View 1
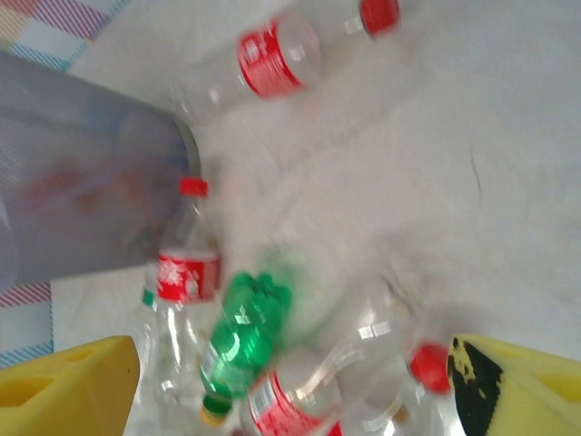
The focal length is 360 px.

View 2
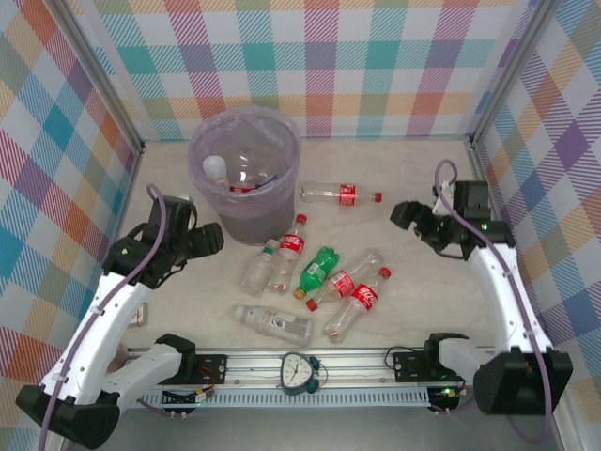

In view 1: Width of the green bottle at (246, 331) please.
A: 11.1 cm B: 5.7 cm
B
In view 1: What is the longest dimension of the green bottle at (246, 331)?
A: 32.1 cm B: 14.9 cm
B
